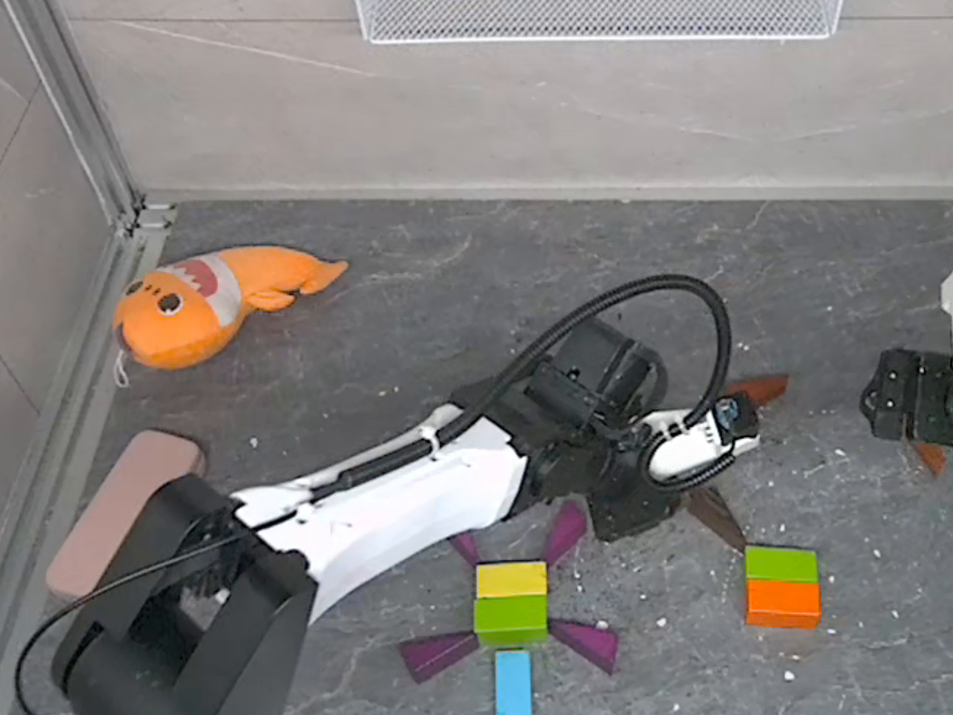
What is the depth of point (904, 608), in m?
0.920
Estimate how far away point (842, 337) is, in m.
1.107
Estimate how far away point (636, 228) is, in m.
1.205
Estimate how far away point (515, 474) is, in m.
0.624
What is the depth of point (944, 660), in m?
0.891
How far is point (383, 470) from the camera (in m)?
0.560
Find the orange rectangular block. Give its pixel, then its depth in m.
(776, 604), 0.897 m
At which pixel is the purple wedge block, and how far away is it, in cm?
(450, 647), 87.3 cm
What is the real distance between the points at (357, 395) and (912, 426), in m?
0.552
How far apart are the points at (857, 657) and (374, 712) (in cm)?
40.2
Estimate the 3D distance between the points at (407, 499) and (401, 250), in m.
0.653
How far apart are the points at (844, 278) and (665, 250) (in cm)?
19.6
